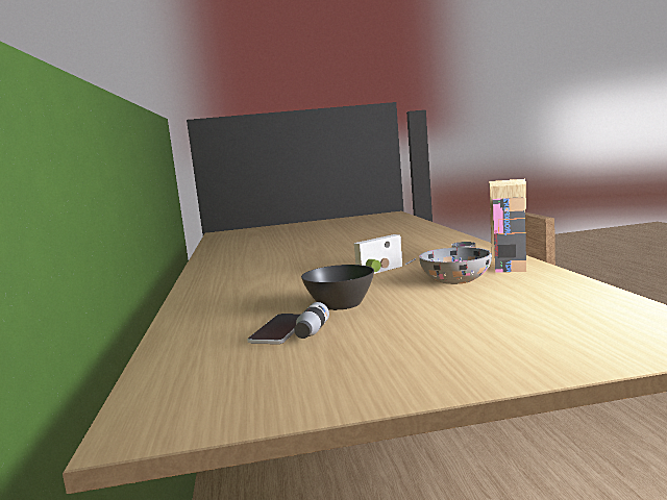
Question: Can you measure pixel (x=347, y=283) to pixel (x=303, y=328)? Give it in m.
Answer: 0.174 m

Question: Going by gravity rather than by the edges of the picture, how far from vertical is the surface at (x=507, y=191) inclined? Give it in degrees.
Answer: 24 deg

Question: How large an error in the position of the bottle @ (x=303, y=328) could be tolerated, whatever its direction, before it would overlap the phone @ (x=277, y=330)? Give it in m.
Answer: 0.013 m

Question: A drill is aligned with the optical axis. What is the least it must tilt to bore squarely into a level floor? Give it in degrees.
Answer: 79 deg

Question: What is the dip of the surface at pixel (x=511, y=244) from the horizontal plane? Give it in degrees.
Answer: 90 deg

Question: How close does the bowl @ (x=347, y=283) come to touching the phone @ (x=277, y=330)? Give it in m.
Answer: 0.046 m

